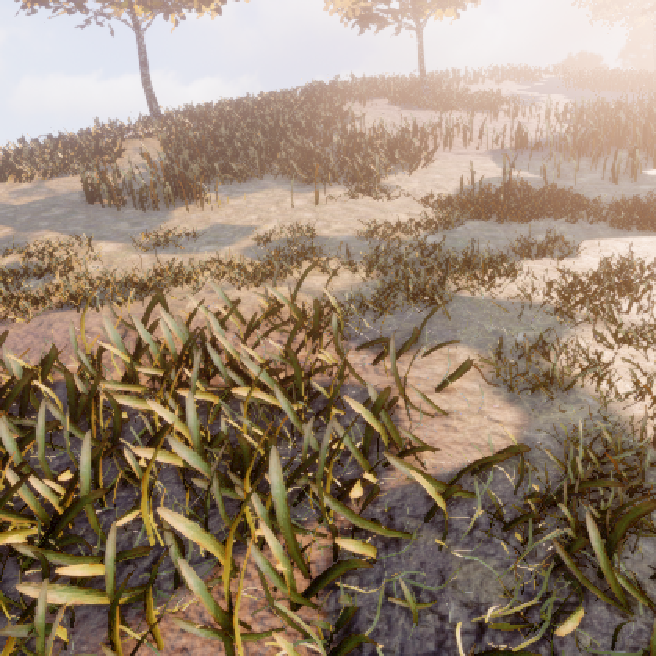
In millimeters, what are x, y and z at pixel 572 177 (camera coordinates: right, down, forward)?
(7178, -4428, 13741)

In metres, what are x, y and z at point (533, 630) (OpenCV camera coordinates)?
(1.14, 1.66, 2.77)

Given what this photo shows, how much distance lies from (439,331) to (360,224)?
579cm

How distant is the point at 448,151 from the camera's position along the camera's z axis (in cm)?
1821

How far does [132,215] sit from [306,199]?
4.74 meters

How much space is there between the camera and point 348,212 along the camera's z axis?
41.8ft

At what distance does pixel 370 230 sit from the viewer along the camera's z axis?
34.1 feet

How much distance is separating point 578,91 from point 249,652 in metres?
39.1

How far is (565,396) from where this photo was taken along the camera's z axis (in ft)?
15.8

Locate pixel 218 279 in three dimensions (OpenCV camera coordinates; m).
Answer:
(-1.84, -0.87, 8.85)

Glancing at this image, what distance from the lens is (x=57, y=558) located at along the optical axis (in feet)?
11.1

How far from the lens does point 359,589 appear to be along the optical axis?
10.0 ft

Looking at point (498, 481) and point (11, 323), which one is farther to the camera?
point (11, 323)

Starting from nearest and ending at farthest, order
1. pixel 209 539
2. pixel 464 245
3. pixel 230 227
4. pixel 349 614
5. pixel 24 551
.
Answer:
pixel 349 614, pixel 209 539, pixel 24 551, pixel 464 245, pixel 230 227

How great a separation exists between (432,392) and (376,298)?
9.05ft

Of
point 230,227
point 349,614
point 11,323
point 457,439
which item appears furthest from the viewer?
point 230,227

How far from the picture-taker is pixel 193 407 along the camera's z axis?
158 inches

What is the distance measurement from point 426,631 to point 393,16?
30.7 meters

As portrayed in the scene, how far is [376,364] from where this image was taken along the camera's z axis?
5768 millimetres

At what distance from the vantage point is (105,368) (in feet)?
20.1

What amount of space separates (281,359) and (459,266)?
393cm

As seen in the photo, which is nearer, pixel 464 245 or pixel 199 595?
pixel 199 595

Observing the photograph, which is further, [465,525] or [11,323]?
[11,323]
